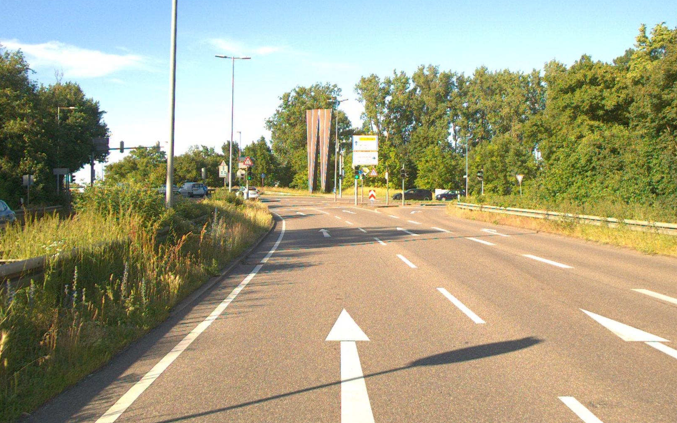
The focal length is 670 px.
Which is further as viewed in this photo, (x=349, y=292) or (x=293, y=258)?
(x=293, y=258)

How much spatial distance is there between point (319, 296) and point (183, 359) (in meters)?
3.85

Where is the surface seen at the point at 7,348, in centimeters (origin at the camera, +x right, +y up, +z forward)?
(-253, -99, 525)

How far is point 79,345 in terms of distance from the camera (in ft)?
20.4

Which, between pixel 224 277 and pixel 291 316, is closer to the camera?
pixel 291 316

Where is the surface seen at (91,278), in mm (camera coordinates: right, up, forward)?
(-3175, -823, 8770)

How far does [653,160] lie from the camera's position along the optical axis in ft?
83.9

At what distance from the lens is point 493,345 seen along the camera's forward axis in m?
6.73

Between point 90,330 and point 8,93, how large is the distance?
42079mm

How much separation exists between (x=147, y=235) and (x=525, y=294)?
19.3 ft

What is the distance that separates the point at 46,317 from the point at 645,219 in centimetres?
1677

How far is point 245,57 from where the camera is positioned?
45.7 meters

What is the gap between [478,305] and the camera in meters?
9.20

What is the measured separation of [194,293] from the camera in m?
10.2

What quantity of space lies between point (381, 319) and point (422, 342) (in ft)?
4.46

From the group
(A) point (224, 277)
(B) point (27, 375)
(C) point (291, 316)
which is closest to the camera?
(B) point (27, 375)

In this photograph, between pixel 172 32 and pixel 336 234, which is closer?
pixel 172 32

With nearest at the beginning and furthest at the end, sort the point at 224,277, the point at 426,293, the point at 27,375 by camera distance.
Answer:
the point at 27,375
the point at 426,293
the point at 224,277

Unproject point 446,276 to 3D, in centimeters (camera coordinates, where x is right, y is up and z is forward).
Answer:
(195, -111, 1210)

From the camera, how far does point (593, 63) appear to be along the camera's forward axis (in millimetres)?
47715

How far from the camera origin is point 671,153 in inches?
916

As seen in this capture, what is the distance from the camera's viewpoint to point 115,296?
7.63 m

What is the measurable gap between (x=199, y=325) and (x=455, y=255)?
9.34 metres
